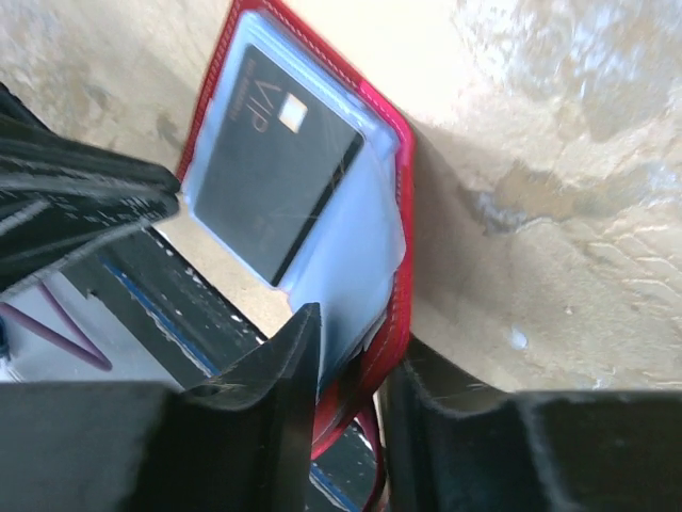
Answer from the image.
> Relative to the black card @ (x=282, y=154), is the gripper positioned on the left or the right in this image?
right
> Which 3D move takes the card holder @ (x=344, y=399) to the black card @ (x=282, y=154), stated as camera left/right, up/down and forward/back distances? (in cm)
2.3 left, 8.0 up, 2.9 forward
